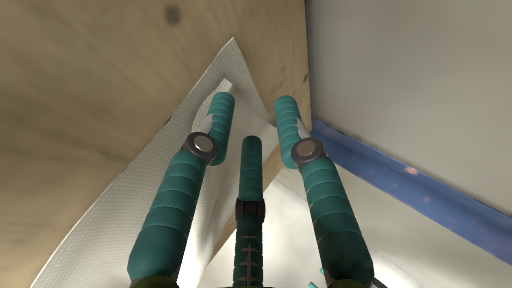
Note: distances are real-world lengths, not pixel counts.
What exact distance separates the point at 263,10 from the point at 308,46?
0.099m

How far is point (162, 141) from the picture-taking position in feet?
0.484

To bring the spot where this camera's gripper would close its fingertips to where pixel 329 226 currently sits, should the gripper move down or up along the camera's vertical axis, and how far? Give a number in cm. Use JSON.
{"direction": "down", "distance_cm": 3.4}

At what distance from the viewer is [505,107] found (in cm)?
16.1

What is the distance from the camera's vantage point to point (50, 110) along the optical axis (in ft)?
0.311

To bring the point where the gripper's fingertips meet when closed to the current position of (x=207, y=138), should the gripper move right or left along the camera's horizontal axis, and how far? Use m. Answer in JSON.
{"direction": "left", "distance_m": 0.019}

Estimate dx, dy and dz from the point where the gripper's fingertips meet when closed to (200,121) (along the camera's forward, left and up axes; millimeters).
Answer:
(30, 40, 8)

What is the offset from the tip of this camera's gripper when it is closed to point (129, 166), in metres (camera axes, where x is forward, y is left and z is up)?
(0.008, 0.079, -0.024)

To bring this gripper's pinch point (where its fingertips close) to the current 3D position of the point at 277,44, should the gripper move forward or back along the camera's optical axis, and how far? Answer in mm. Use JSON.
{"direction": "forward", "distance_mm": 63}

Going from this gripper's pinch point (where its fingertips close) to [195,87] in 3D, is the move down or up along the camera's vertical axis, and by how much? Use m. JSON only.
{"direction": "up", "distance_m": 0.029}

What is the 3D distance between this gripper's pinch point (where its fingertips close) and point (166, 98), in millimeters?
58

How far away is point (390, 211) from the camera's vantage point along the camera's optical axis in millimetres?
483

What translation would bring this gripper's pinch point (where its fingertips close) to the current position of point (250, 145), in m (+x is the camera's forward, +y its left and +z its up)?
(0.011, 0.002, -0.010)

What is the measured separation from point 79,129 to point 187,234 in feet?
0.283

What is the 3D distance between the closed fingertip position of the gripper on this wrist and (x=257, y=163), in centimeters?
2.1

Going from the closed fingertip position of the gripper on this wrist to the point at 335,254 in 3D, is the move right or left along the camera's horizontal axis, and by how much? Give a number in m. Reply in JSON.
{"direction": "right", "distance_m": 0.023}

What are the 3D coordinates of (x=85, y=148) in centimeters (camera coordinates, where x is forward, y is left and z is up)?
(11.4, 9.0, -0.2)

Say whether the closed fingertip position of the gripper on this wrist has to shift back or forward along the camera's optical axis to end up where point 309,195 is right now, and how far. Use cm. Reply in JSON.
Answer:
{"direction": "back", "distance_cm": 5.3}

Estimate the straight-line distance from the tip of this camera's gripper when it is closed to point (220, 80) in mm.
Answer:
55

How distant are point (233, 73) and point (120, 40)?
0.265ft
